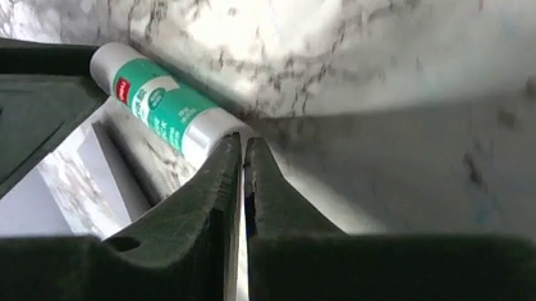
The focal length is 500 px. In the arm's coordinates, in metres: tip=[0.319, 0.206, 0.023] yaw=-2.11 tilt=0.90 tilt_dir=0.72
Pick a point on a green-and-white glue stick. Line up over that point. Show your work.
Green-and-white glue stick: pixel (184, 118)
Spot straight below the gripper: (265, 136)
Offset right in the picture ≈ -0.022 m
Offset up in the picture ≈ 0.001 m
Picture right, in the arm's axes = (cos(yaw), sin(yaw)) = (cos(-2.11), sin(-2.11)) = (-0.513, -0.858)
Picture up, in the arm's axes = (-sin(yaw), cos(yaw)) = (0.858, -0.513)
Move = offset right × picture right + offset up × picture up = -0.022 × (-0.513, -0.858) + 0.001 × (0.858, -0.513) = (0.012, 0.018) m
New position = tip + move = (0.319, 0.206) + (0.012, 0.018) = (0.331, 0.224) m
Distance to move = √(0.012² + 0.018²) = 0.022 m
Lined up to begin with (within 0.02 m)? 0.022 ≥ 0.02, so no
